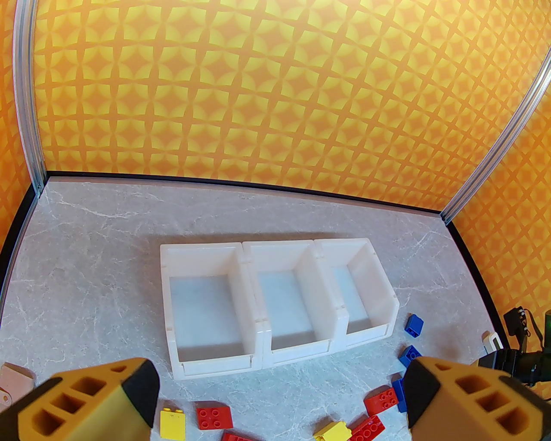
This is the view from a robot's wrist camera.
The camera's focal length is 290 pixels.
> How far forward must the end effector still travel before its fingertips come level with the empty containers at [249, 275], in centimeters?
26.5
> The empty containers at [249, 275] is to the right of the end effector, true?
nope
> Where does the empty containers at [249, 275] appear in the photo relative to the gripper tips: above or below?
above
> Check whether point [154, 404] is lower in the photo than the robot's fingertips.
yep
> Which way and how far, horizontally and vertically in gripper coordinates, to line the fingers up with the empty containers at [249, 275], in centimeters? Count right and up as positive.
[-1.7, -15.3]
